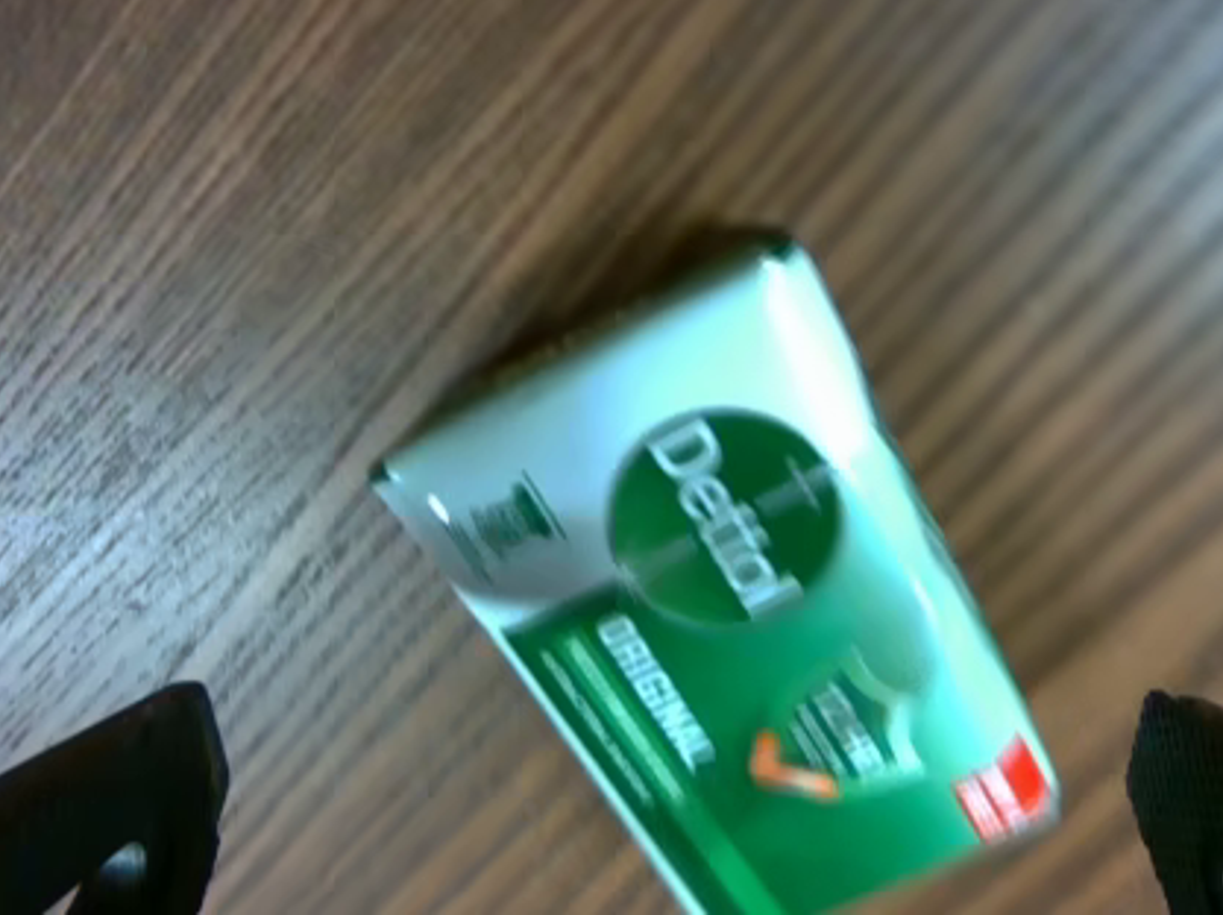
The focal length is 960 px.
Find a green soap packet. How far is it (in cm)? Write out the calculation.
Pixel: (661, 505)
Edge pixels: (546, 707), (930, 524)
Size in the image = √((930 - 546)² + (707 - 524)²) = 425 px
Actual size ≈ 5.4 cm
Distance = focal length × actual size / size in the image = 960 × 5.4 / 425 = 12.2 cm
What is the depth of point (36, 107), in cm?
12.0
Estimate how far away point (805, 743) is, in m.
0.122
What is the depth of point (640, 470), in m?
0.110
